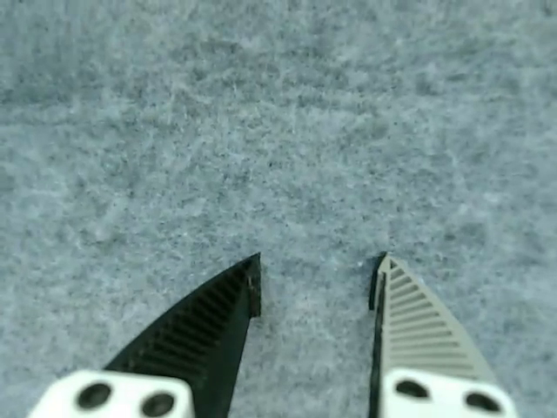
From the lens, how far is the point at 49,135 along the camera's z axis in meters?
0.12

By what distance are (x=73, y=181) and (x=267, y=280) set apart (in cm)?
6.8

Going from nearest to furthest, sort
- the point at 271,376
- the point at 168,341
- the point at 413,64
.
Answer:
the point at 168,341 < the point at 413,64 < the point at 271,376

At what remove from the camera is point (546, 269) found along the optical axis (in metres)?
0.11

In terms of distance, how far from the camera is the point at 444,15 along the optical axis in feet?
0.34

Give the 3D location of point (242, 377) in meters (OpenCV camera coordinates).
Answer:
(-0.012, 0.055, 0.130)

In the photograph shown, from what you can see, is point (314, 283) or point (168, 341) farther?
point (314, 283)

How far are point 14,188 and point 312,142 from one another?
0.317 feet

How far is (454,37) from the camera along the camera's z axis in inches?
4.15

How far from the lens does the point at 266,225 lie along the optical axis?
0.392 feet

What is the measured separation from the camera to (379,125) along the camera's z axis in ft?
0.36

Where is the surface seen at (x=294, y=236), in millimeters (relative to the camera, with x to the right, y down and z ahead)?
(5, 8, 119)

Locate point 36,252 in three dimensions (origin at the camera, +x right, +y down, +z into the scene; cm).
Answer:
(-7.9, 1.4, 13.0)

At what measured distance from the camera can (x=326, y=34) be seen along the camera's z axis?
0.355ft

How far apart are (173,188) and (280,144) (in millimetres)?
35

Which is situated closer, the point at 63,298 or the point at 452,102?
the point at 452,102

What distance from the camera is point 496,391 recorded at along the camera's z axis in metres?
0.07

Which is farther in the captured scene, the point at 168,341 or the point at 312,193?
the point at 312,193

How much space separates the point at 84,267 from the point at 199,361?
6.6 centimetres

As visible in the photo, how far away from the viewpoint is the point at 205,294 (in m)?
0.10

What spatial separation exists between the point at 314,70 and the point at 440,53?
0.03 m

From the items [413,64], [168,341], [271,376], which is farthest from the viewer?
[271,376]

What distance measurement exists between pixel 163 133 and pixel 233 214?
3.2 centimetres
